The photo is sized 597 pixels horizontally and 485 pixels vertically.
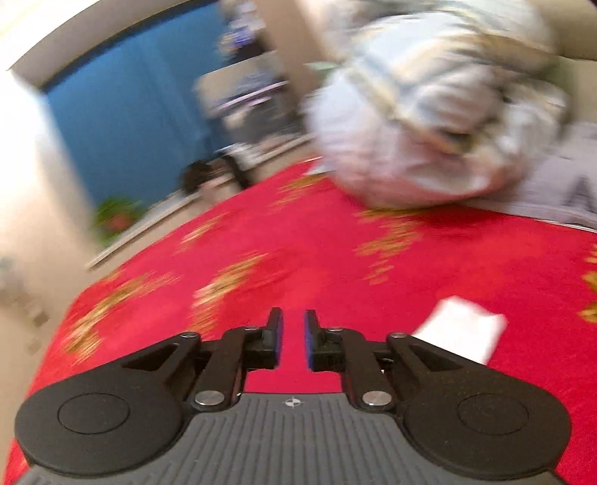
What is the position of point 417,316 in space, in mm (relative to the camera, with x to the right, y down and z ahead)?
(171, 105, 373)

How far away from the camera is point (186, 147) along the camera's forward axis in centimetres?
226.6

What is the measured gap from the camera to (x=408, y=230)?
57.6cm

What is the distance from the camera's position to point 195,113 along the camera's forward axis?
2209 millimetres

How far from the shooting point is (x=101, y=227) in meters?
1.889

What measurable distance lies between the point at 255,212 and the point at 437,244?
75.1cm

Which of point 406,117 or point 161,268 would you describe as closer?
point 406,117

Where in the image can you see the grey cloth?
[574, 184]

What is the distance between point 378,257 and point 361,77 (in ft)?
1.266

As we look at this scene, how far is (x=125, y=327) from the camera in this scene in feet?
2.281

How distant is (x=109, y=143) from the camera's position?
6.491 feet

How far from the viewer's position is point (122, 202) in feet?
6.452

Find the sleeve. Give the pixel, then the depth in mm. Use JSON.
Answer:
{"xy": [464, 328], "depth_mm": 312}

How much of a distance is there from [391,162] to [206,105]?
2.061m

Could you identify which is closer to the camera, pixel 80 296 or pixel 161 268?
pixel 161 268

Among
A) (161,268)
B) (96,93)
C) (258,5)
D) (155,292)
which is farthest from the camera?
(96,93)

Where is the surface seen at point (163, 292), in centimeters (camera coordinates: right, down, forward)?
(-41.7, 15.2, 79.7)

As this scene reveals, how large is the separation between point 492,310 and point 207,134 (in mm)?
2499

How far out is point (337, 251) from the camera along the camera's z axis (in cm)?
61.5
